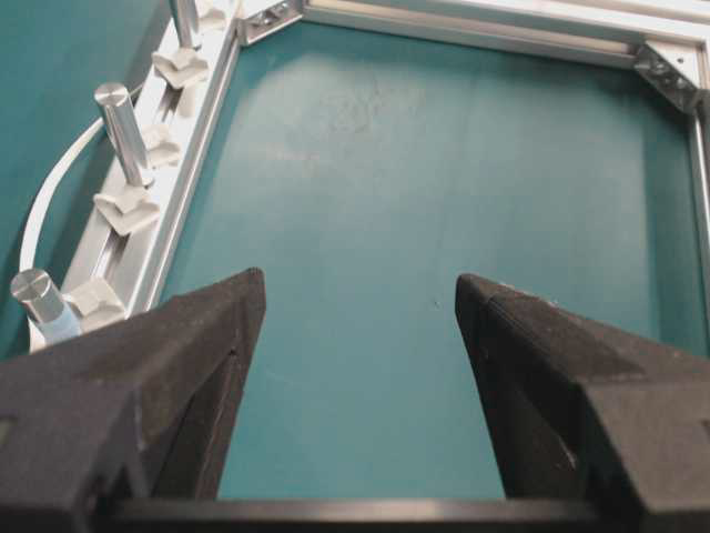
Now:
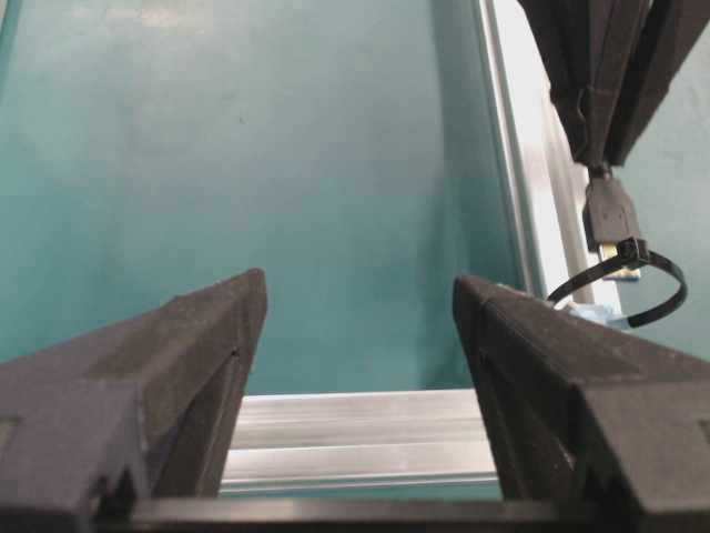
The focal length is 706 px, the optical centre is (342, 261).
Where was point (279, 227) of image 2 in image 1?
[465, 440]
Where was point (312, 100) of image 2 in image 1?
hidden
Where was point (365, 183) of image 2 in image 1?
hidden
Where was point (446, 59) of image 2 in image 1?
[660, 271]
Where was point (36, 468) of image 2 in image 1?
on the gripper
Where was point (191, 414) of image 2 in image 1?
on the gripper
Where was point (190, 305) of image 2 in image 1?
on the gripper
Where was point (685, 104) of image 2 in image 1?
out of view
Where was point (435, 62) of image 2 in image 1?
[647, 273]
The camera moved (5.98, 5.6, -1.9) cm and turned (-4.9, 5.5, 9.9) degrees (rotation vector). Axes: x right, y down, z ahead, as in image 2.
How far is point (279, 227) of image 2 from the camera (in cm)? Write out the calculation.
Match in image 1: (465, 440)
Lens distortion: small
Corrected for the turn = (465, 440) rotated by (4.9, -5.5, -9.9) degrees = (418, 358)
Shift in x = 418 − 279 = 139 px
Pixels from centre = 418 − 342 = 76 px
Depth = (focal length × move right − pixels from centre × move ahead) / shift = (706 × 5.98 − 76 × (-1.9)) / 139 = (4221.88 − (-144.4)) / 139 = 4366.28 / 139 = 31.4 cm
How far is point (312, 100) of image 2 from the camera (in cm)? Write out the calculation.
Match in image 1: hidden, so can't triangulate
Depth by eye ≈ 34.3 cm
